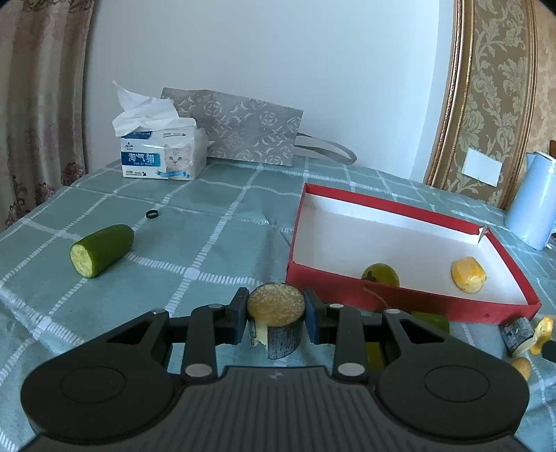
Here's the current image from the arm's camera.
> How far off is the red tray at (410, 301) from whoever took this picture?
19.0 centimetres
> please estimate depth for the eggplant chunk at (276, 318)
12.2 centimetres
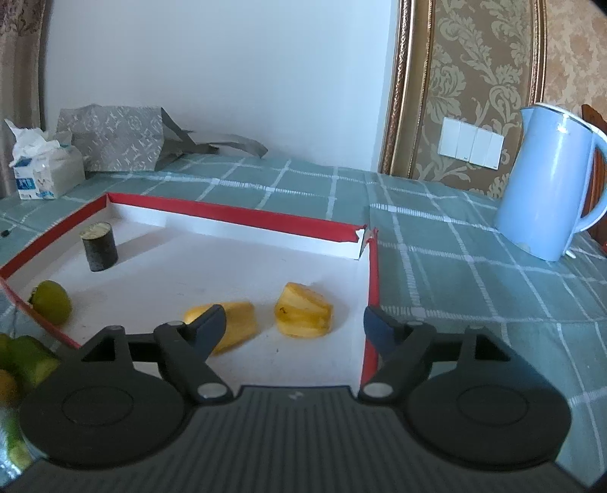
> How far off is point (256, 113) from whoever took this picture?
67.6 centimetres
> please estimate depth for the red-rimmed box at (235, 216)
28.4 centimetres
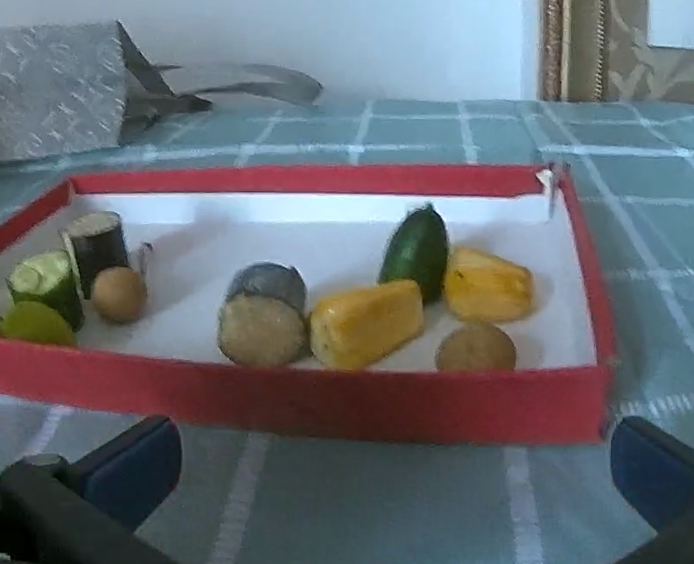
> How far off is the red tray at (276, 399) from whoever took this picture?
22.3 centimetres
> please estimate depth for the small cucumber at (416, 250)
29.1 centimetres
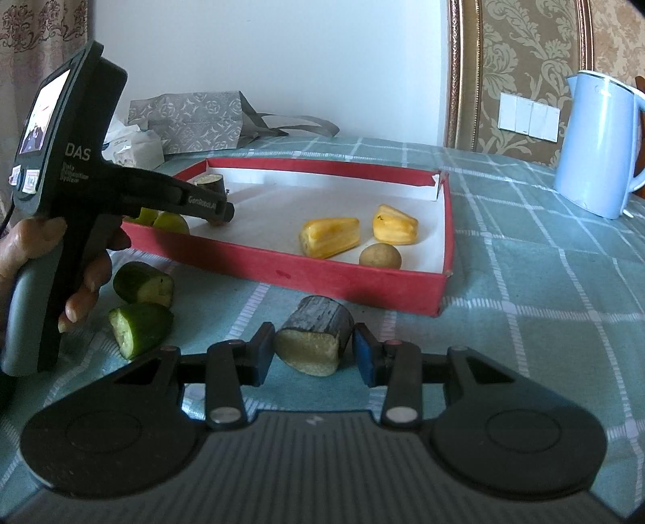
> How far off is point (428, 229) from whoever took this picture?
27.0 centimetres
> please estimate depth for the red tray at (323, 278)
19.2 centimetres
